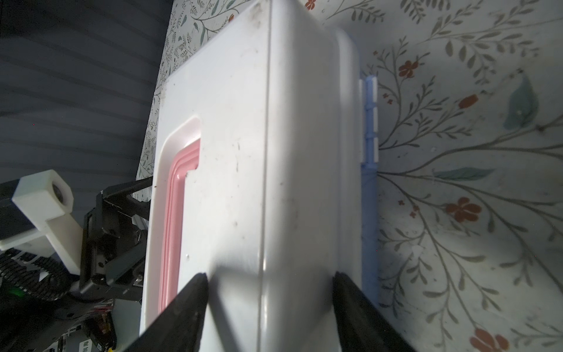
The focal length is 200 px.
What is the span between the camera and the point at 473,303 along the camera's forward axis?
0.123 m

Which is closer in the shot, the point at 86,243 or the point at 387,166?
the point at 387,166

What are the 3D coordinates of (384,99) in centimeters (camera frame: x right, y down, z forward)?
(9.6, -5.8, 16.7)

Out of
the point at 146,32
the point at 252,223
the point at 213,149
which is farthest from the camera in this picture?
the point at 146,32

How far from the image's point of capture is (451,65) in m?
0.140

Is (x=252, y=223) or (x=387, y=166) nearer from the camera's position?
(x=252, y=223)

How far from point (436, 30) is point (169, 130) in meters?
0.210

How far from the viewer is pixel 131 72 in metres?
0.565

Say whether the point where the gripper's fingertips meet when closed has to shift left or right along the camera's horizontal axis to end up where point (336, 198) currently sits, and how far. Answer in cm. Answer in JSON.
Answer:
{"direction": "right", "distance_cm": 3.1}

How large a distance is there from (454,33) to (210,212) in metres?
0.201

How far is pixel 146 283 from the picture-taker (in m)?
0.151

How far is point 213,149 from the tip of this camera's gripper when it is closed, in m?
0.067

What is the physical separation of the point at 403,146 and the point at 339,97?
0.094 metres

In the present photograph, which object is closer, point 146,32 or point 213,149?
point 213,149

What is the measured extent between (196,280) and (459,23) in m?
0.224

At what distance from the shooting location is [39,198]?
0.163 metres

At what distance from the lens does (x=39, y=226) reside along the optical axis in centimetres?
17.0

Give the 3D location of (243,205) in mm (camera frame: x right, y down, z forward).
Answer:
(-12, 13, 81)

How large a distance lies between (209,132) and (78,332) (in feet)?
3.074

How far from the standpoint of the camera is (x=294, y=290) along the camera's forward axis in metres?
0.073

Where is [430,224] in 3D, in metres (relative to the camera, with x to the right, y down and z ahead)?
(0.113, 0.035, 0.140)

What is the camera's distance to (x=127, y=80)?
0.565 meters

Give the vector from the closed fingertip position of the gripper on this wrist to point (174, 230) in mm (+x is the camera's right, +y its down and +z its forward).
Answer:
(-69, -11, 48)

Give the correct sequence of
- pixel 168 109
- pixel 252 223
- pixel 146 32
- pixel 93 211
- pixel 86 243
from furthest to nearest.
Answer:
pixel 146 32, pixel 93 211, pixel 86 243, pixel 168 109, pixel 252 223

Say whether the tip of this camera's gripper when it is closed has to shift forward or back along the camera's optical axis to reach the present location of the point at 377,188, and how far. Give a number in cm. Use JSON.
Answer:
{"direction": "forward", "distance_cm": 7.0}

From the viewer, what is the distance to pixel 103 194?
0.781 feet

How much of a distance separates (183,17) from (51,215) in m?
0.500
